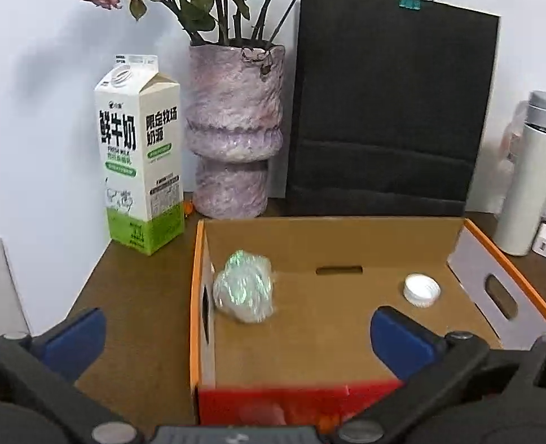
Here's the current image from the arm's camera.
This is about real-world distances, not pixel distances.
How far off is the point at 322,141 from the point at 48,159? No need to be exact.
Answer: 19 inches
For this image, determine the depth of the point at 48,159. No need to be exact.
Answer: 26 inches
For this image, determine the depth of the point at 257,10. No need to be exact.
Answer: 19 inches
Please give distance of the point at 61,61 from the point at 338,299. No need to be exact.
Answer: 22 inches
